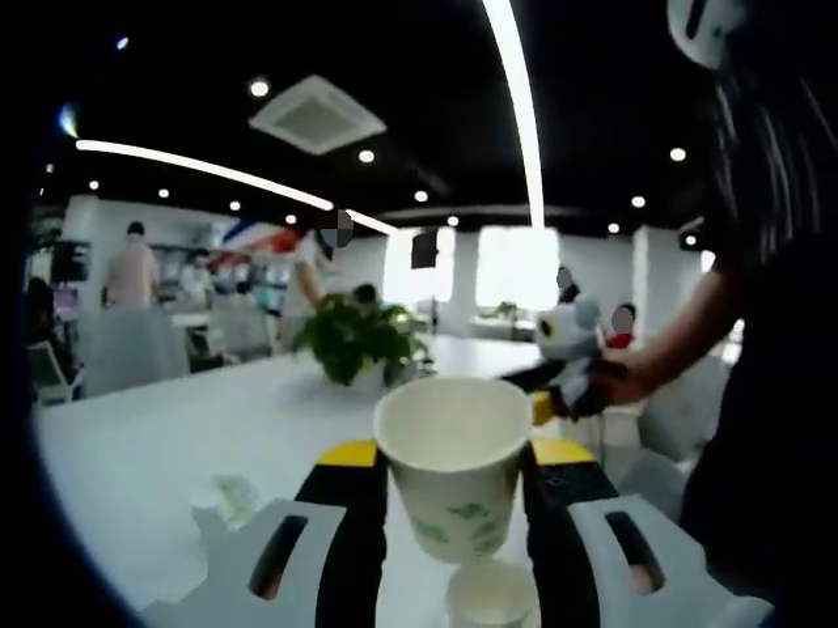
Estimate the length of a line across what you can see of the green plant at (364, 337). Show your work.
Actual size ≈ 20.0 cm
Edge pixels: (357, 374), (371, 305)
Size in pixels = √((371 − 357)² + (374 − 305)²) = 70 px
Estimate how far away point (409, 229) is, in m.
6.197
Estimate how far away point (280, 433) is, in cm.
50.5
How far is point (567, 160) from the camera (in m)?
2.847
